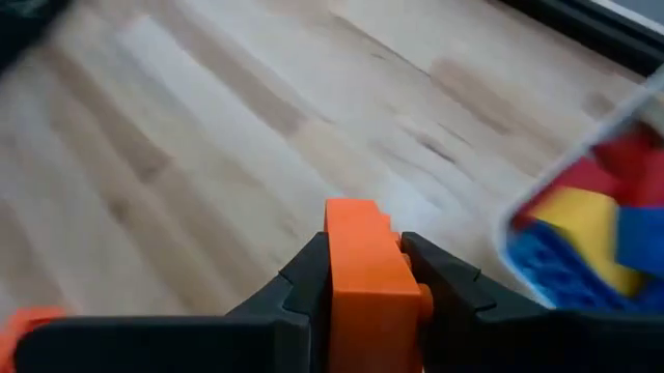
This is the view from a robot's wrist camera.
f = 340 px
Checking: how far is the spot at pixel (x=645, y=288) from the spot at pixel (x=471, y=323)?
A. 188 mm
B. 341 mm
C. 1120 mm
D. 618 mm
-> A
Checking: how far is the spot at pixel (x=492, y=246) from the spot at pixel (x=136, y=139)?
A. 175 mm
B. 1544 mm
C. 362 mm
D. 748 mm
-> C
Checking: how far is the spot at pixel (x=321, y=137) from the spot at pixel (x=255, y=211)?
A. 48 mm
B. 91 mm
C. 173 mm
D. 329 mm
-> B
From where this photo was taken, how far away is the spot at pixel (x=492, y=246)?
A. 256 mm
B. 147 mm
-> A
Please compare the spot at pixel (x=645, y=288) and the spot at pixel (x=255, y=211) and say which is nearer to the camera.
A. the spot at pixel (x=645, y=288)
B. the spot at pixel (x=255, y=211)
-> A
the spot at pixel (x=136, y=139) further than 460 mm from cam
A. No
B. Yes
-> A
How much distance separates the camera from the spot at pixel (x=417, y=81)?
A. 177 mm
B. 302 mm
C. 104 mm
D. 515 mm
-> B
